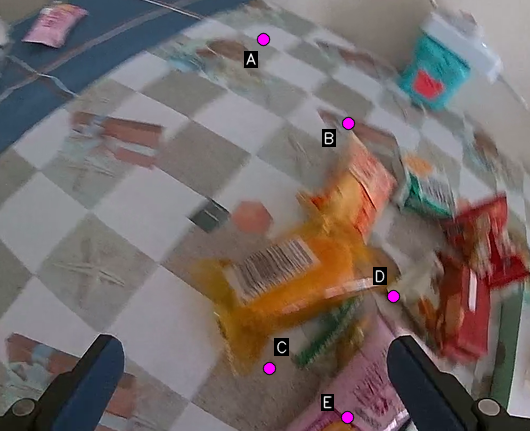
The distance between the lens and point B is 0.335 meters.
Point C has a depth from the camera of 0.189 meters.
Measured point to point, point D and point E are 0.112 meters apart.
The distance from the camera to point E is 0.144 meters.
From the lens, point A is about 0.395 meters away.
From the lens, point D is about 0.232 meters away.
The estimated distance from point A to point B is 0.175 meters.
